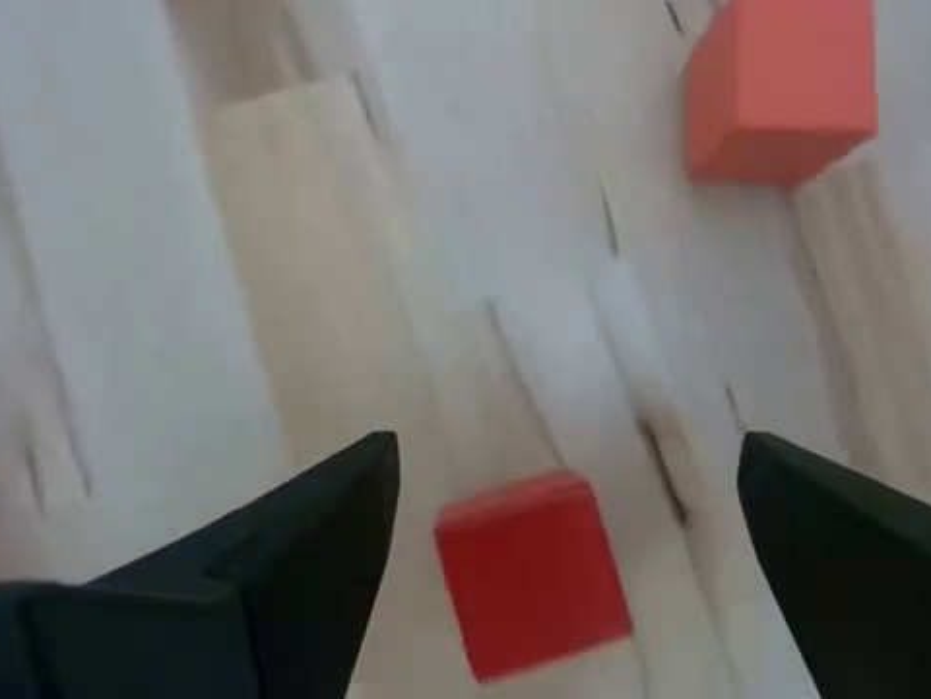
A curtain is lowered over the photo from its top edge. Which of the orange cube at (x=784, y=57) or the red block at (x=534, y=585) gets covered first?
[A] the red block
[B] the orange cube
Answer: [B]
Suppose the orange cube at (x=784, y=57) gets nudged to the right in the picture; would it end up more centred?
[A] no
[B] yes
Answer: [A]
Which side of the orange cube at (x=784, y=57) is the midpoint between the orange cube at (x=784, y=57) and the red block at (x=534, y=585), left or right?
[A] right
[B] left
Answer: [B]
